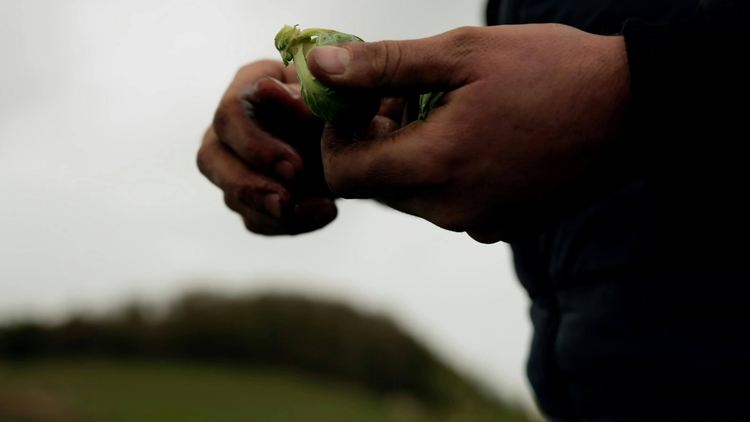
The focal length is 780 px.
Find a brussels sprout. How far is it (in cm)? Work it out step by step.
Location: (326, 96)
Opposite edges: (276, 37), (425, 118)
Apparent size = sqrt((425 - 276)^2 + (118 - 37)^2) = 170 px
Actual size ≈ 5.8 cm
Distance = focal length * actual size / apparent size = 780 * 5.8 / 170 = 26.6 cm
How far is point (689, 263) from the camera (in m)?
0.29
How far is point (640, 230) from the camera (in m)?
0.30
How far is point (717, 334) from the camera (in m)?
0.28
